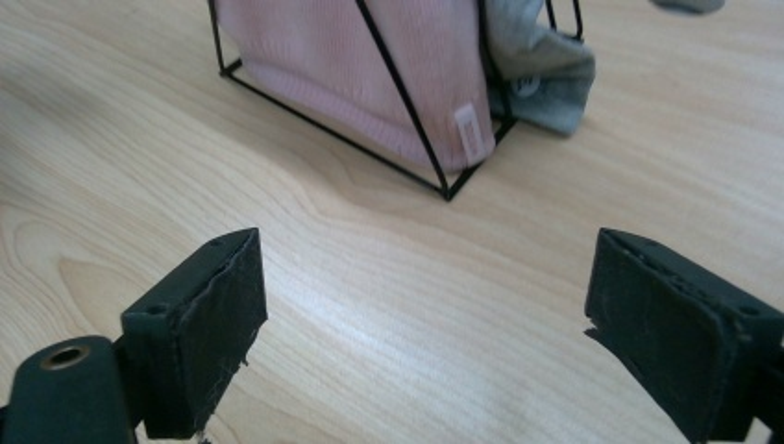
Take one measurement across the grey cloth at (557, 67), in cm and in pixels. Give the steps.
Real size ≈ 4.6 cm
Edge pixels: (498, 67), (594, 67)
Size in pixels = 594 - 498 = 96 px
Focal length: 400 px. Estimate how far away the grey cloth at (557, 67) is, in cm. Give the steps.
Distance = focal length × real size / size in pixels = 400 × 4.6 / 96 = 19.2 cm
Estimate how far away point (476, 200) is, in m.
0.204
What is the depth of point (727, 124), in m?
0.218
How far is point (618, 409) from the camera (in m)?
0.148
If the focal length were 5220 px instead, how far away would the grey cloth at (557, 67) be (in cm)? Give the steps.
Distance = focal length × real size / size in pixels = 5220 × 4.6 / 96 = 250.1 cm
